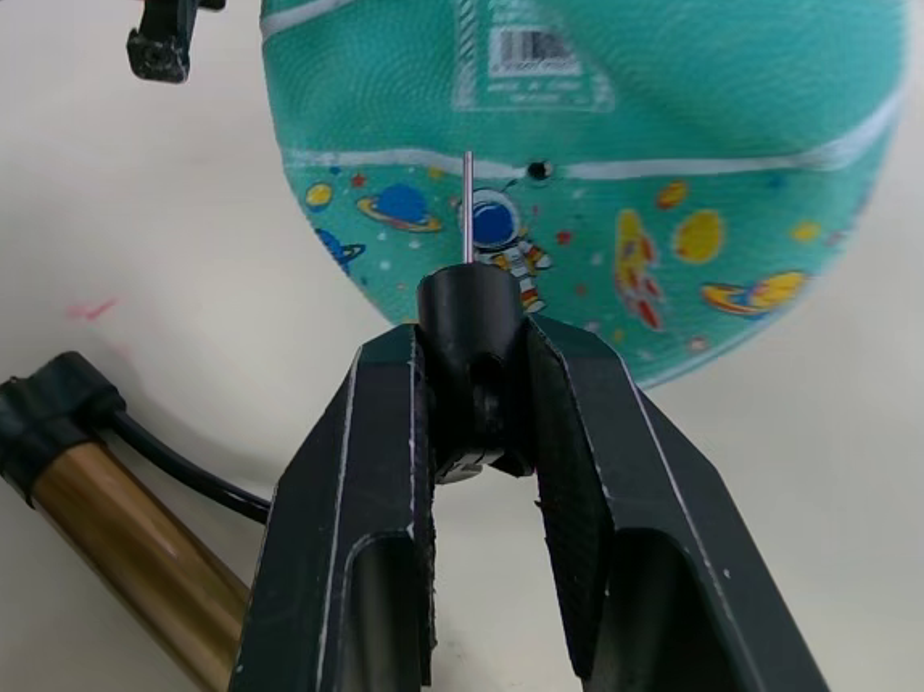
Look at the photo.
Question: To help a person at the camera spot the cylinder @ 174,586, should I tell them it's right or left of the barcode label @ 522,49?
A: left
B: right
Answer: A

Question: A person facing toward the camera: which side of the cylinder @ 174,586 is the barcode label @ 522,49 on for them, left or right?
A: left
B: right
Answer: A

